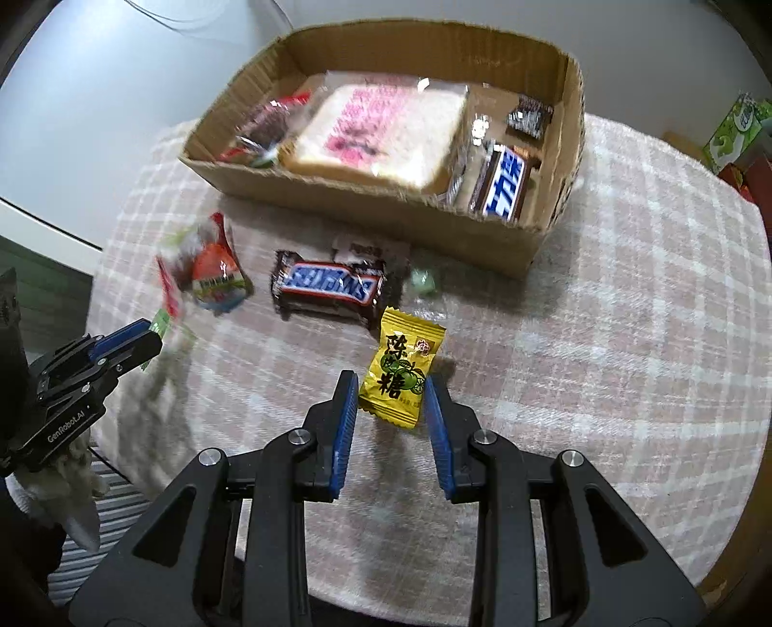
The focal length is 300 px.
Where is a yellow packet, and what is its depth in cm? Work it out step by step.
Location: (395, 379)
Edge pixels: (384, 419), (415, 317)
Span in pixels = sqrt((415 - 384)^2 + (419 - 317)^2) = 107 px
Actual span: about 4.5 cm
Distance = focal length * actual span / span in pixels = 300 * 4.5 / 107 = 12.6 cm
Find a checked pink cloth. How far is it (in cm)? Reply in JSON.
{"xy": [628, 351], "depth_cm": 13.2}
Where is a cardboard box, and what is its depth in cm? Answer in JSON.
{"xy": [500, 66], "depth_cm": 16.0}
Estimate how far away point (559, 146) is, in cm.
14.1
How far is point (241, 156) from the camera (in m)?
0.191
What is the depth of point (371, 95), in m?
0.152
